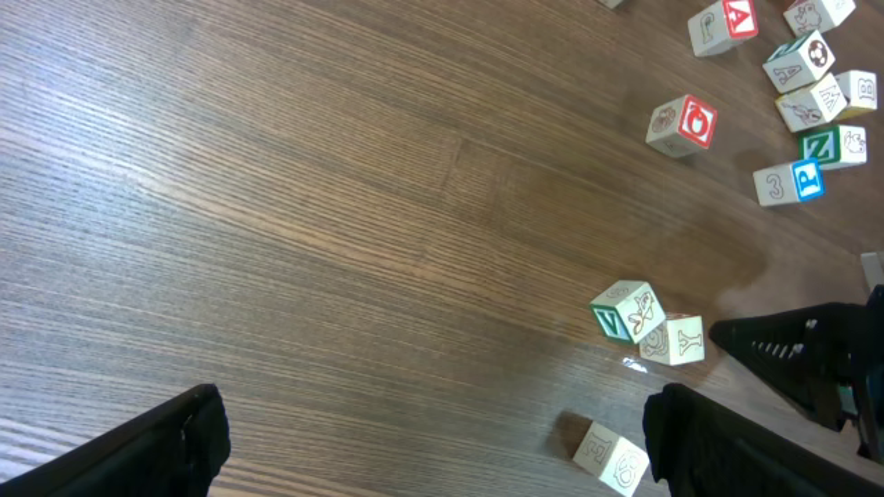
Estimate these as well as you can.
<question>Before the grasp: does the green-faced cube at column 627, row 309 fit within a 0.05 meters grip aperture? Reply YES or NO.</question>
<answer>YES</answer>
<question>how far away is the green-faced cube at column 627, row 309 from the camera in this shot</question>
<answer>About 0.284 meters</answer>
